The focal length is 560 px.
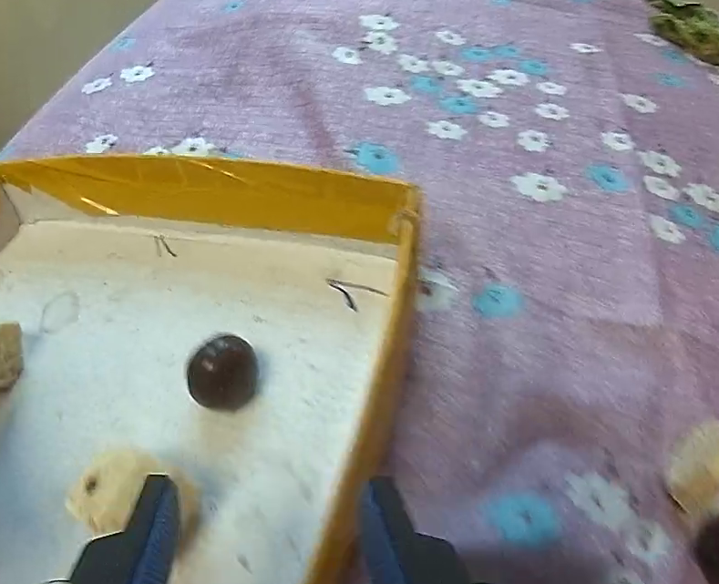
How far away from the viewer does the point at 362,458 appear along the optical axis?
0.15 m

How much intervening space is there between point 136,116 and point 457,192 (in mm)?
214

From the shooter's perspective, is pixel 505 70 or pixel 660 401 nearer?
pixel 660 401

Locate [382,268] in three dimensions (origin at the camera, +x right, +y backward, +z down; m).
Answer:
(0.010, -0.235, -0.010)

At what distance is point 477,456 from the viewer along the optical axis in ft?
0.59

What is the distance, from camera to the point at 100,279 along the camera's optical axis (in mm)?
242

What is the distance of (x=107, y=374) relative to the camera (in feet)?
0.68

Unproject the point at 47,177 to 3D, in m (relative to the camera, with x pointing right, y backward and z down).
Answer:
(-0.155, -0.250, -0.062)

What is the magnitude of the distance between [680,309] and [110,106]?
14.12 inches

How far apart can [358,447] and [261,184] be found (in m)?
0.13

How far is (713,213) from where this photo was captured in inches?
10.01

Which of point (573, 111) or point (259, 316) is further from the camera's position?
point (573, 111)

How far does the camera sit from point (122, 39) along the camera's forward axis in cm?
42.6

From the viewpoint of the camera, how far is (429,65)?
0.35 m

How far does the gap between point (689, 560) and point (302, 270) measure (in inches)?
7.48

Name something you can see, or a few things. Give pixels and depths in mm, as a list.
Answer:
- flowered cloth (587, 285): 225 mm

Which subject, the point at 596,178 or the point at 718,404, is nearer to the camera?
the point at 718,404

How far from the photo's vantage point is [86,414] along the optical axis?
196 mm
